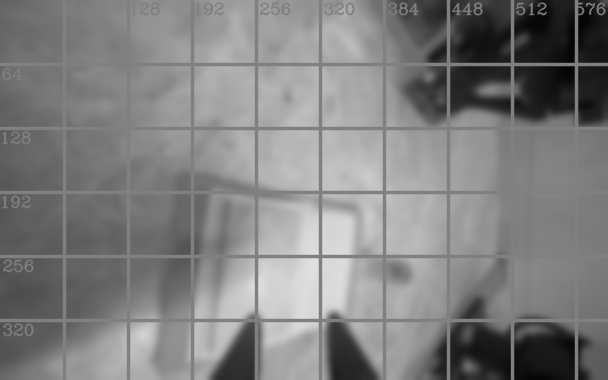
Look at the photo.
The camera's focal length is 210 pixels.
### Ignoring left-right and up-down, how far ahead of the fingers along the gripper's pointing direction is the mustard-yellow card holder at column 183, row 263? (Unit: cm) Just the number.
2.9

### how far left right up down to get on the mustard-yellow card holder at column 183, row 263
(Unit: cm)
6.2 left / 0.4 up

